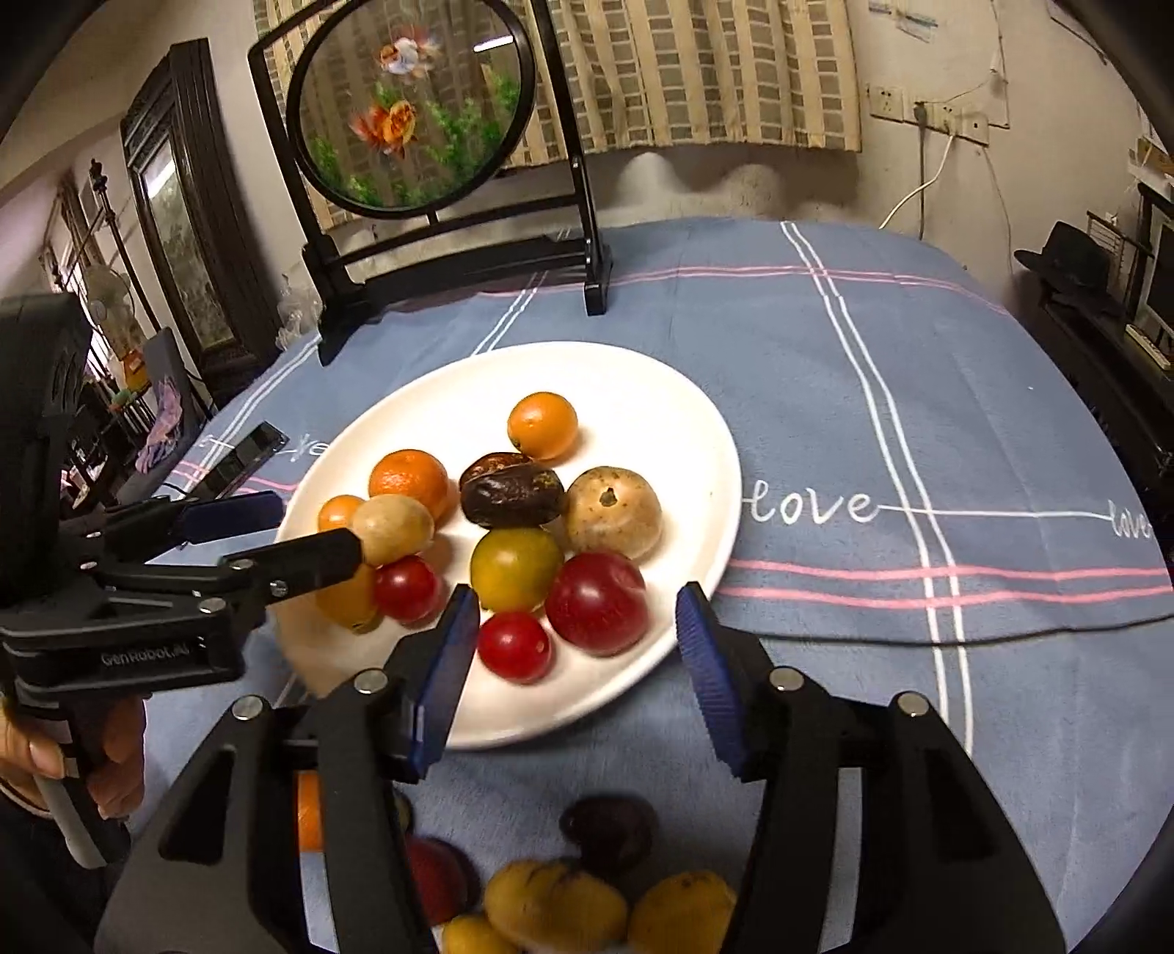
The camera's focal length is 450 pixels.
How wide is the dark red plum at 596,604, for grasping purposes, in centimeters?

3.8

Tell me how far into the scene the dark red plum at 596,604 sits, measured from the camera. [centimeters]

15.1

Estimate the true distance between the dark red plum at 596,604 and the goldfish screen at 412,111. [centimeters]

49.4

